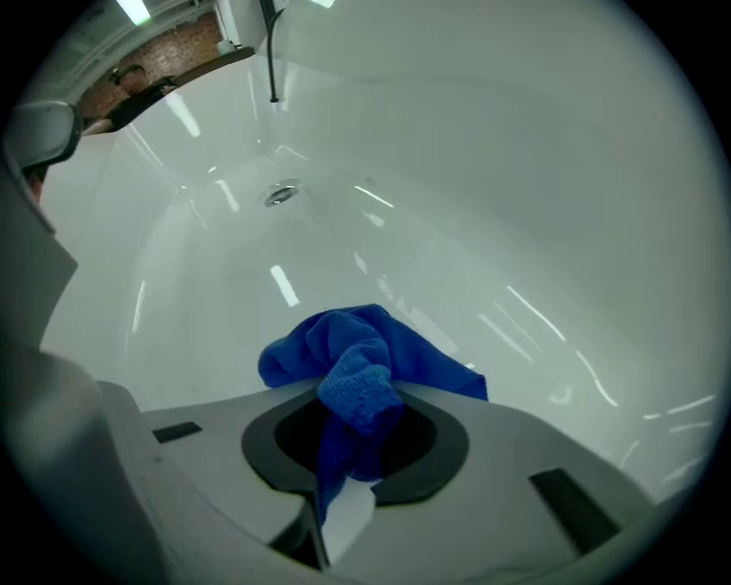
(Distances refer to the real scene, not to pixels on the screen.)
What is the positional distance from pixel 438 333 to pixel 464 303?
0.038 meters

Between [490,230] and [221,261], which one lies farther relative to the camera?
[221,261]

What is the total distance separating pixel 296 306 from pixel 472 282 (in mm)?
179

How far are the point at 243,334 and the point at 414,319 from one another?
7.16 inches

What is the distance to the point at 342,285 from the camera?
0.178 metres

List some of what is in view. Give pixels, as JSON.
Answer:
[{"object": "blue cloth", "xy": [363, 367]}]

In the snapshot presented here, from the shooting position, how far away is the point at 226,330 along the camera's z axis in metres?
0.170

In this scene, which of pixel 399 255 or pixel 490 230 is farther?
pixel 399 255

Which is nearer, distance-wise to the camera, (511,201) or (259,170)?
(511,201)

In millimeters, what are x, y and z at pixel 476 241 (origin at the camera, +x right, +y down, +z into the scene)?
(108, -49, 144)

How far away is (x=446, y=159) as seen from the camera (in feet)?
0.423

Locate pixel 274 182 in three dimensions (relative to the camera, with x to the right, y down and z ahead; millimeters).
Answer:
(-188, -234, 301)

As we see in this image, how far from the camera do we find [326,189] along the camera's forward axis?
0.812ft

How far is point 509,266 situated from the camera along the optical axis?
0.129 metres

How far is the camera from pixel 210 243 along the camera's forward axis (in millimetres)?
244

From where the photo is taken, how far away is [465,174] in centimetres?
12.3

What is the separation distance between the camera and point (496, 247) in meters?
0.132

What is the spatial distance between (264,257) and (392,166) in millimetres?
201
